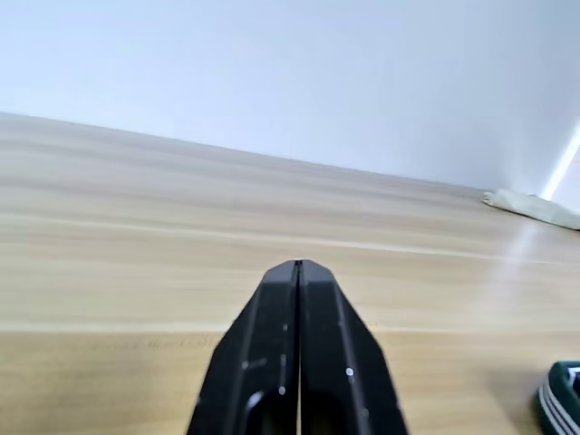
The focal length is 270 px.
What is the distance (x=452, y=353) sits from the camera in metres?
0.178

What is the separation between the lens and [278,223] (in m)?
0.310

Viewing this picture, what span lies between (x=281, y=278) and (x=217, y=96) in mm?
548

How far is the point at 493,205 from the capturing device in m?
0.620

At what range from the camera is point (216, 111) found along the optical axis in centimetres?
53.9

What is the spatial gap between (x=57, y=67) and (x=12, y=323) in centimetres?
51.9

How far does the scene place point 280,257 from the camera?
0.248 m

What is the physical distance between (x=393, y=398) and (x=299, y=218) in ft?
0.927

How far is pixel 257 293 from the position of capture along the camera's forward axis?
74 millimetres

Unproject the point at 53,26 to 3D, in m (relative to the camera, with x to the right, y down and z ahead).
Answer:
(-0.387, -0.334, 0.426)

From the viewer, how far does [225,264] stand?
22.3 centimetres

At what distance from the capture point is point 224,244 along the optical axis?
25.1 centimetres

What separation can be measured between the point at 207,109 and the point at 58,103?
256 millimetres

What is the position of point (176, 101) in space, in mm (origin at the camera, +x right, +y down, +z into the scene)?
(-222, -250, 513)

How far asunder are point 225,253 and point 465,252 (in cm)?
28.6

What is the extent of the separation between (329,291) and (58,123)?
63.9 centimetres

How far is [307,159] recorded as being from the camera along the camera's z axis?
0.626 metres

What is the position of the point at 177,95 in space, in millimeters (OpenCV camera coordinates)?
(-219, -260, 508)
